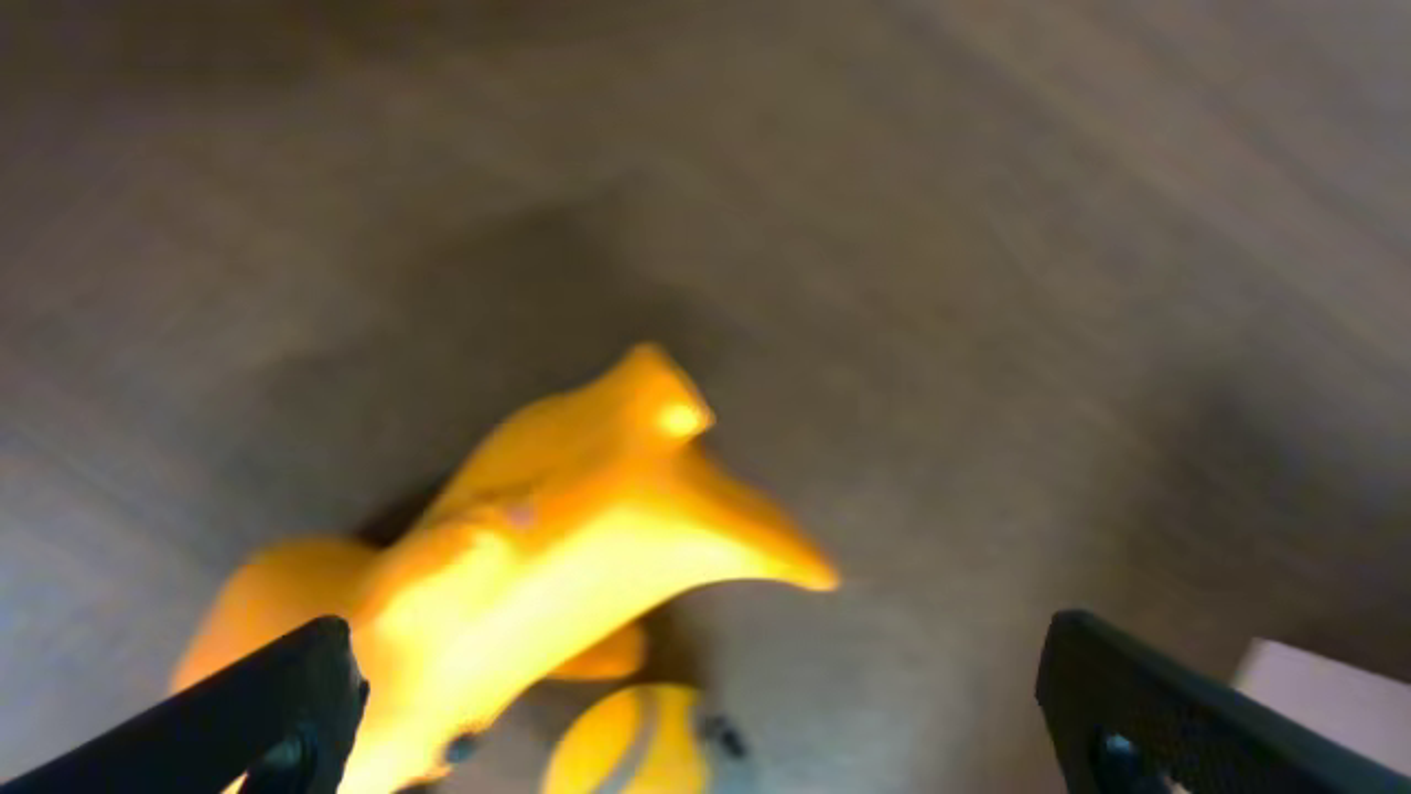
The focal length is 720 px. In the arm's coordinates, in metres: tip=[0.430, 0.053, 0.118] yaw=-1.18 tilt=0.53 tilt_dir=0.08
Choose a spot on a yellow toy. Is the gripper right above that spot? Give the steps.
Yellow toy: pixel (589, 519)
Spot straight below the gripper: (646, 559)
Error right in the picture ≈ -0.013 m
Error up in the picture ≈ 0.010 m
Picture right, in the arm's axes = (cos(yaw), sin(yaw)) = (cos(-1.18), sin(-1.18)) = (0.381, -0.925)
Picture up, in the arm's axes = (-sin(yaw), cos(yaw)) = (0.925, 0.381)
Move = error right * picture right + error up * picture up = -0.013 * (0.381, -0.925) + 0.010 * (0.925, 0.381) = (0.004, 0.016) m
Target = tip + move = (0.430, 0.053) + (0.004, 0.016) = (0.434, 0.069) m
Length of the move = sqrt(0.004^2 + 0.016^2) = 0.016 m
Lined up (within 0.02 m)? 0.016 < 0.02, so yes
